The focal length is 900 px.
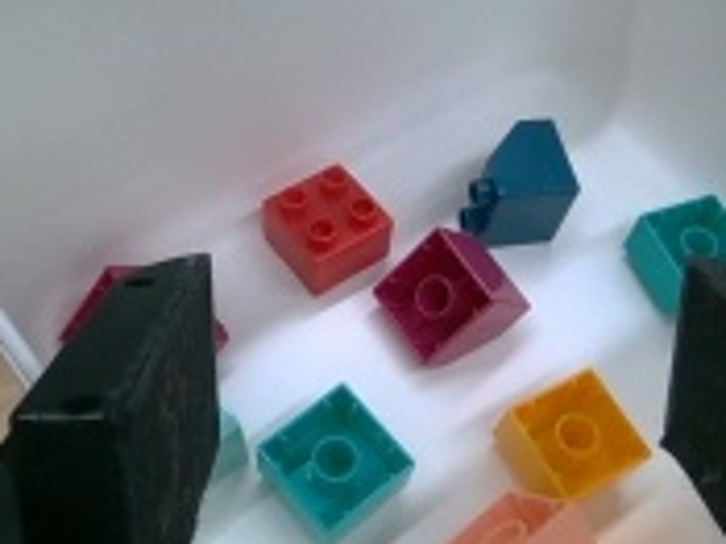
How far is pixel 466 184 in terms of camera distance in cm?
32.9

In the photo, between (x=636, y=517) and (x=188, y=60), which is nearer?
(x=188, y=60)

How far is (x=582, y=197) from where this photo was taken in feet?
1.098

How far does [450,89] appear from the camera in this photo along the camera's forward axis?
342mm

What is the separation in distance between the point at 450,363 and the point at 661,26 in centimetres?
14.4

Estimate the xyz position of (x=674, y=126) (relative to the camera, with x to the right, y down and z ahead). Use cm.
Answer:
(11.7, -5.4, 33.8)

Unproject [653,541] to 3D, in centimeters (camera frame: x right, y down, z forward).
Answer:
(8.4, 7.8, 26.0)

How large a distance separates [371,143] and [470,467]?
0.122m

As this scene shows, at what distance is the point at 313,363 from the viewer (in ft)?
0.940

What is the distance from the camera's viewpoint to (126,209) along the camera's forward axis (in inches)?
10.50

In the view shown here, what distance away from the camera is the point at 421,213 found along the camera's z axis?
320 millimetres

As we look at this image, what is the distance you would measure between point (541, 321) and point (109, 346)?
24.0 cm

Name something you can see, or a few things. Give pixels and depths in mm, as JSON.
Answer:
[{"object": "bricks", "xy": [338, 458], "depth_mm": 255}, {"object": "white bin", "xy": [101, 26], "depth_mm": 213}]

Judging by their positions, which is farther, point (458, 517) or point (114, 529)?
point (458, 517)

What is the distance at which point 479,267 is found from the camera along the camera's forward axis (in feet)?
0.913

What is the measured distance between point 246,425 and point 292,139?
0.097 m

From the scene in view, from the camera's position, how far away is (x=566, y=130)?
0.349 m

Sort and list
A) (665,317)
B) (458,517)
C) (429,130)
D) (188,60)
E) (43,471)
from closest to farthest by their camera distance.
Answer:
(43,471), (188,60), (458,517), (665,317), (429,130)
